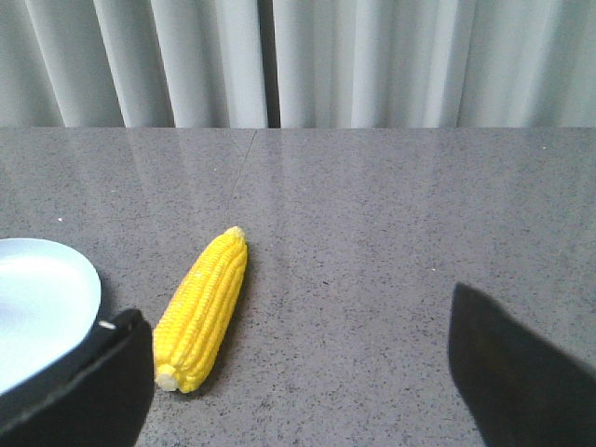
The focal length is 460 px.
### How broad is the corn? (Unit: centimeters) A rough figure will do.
Approximately 5 cm.

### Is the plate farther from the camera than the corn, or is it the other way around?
That's the plate.

